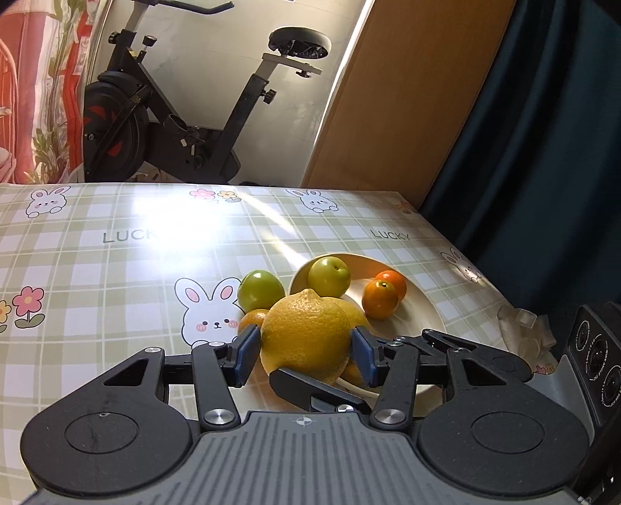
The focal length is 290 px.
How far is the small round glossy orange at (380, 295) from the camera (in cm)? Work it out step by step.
True size: about 4.3 cm
Endpoints: (375, 319), (384, 281)
Apparent size = sqrt((384 - 375)^2 + (319 - 281)^2) = 39 px
Distance = focal length * true size / apparent size = 290 * 4.3 / 39 = 32.0 cm
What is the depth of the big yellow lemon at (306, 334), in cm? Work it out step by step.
True size: about 4.4 cm
Endpoints: (261, 327), (349, 341)
Apparent size = sqrt((349 - 261)^2 + (341 - 327)^2) = 89 px
Distance = focal length * true size / apparent size = 290 * 4.4 / 89 = 14.3 cm
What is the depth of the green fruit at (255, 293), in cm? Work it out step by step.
True size: about 4.3 cm
Endpoints: (240, 306), (276, 277)
Apparent size = sqrt((276 - 240)^2 + (306 - 277)^2) = 46 px
Distance = focal length * true size / apparent size = 290 * 4.3 / 46 = 27.1 cm
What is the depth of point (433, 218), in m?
0.703
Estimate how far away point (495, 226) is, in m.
0.534
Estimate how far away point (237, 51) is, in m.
0.958
